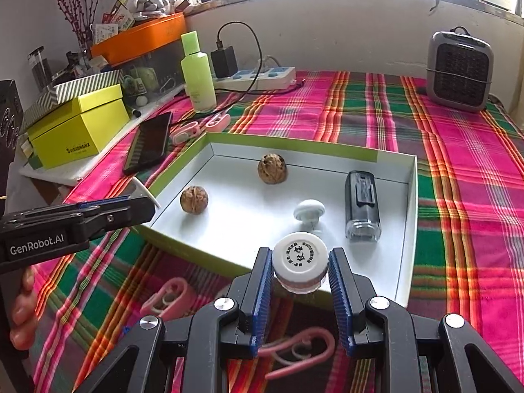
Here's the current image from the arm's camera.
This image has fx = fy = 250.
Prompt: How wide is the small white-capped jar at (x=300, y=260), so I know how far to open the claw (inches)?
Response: 1 in or so.

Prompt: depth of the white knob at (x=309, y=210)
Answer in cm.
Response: Somewhere near 20 cm.

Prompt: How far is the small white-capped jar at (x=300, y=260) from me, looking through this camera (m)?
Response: Maybe 0.11 m.

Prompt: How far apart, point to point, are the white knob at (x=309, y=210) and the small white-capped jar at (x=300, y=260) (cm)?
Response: It's about 9 cm.

